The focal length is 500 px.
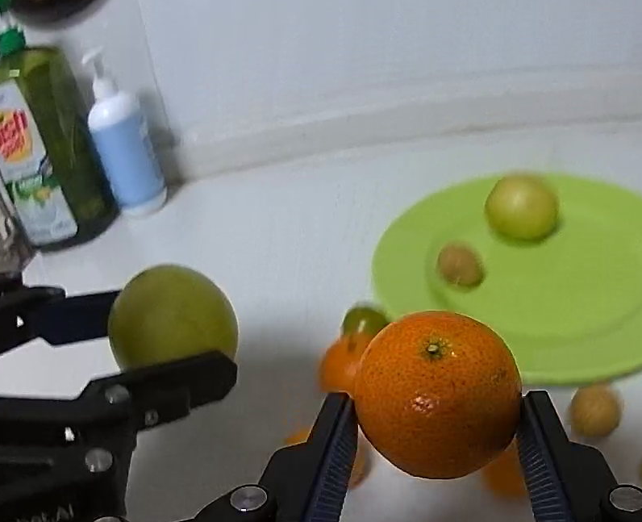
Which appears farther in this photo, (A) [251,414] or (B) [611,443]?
(A) [251,414]

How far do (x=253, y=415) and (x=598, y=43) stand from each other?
0.510 metres

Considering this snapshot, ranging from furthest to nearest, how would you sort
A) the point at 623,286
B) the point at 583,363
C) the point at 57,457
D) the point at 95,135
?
the point at 95,135
the point at 623,286
the point at 583,363
the point at 57,457

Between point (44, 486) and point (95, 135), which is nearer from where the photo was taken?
point (44, 486)

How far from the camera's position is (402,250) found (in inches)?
13.04

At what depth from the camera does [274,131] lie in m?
0.540

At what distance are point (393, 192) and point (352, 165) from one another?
0.081 metres

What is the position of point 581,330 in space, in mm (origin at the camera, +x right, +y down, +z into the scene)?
(144, 39, 248)

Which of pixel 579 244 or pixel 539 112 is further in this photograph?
pixel 539 112

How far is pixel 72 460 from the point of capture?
9.7 cm

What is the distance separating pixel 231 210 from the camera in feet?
1.583

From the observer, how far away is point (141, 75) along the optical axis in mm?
523

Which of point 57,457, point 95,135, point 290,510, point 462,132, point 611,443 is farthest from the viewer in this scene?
point 462,132

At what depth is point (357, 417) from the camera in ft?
0.379

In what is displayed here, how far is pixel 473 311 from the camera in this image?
0.930 ft

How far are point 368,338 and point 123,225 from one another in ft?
1.228

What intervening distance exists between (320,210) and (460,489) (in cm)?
28.6

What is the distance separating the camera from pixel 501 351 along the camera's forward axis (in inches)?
4.18

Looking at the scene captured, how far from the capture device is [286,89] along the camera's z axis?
0.524 meters

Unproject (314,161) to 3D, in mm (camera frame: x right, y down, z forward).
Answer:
(-9, -107, 535)

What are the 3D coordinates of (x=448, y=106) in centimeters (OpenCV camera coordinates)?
(13.2, -16.8, 50.5)

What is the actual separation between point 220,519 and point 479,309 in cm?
23.9

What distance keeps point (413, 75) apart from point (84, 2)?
0.388m
